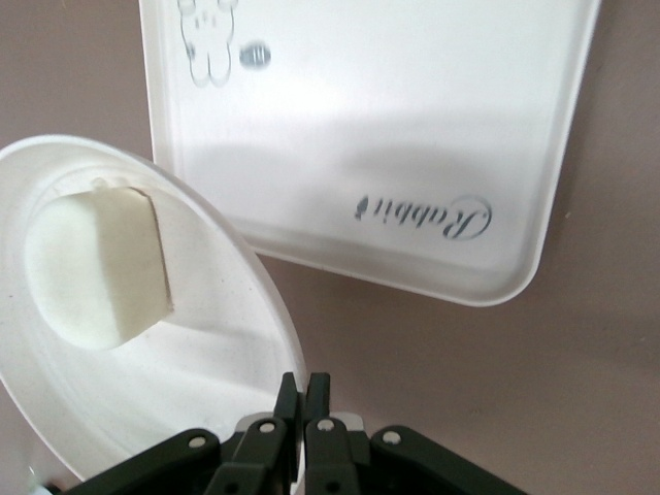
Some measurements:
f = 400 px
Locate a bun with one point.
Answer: (x=98, y=270)
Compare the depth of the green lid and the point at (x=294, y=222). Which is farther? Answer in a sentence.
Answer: There isn't a green lid in this view.
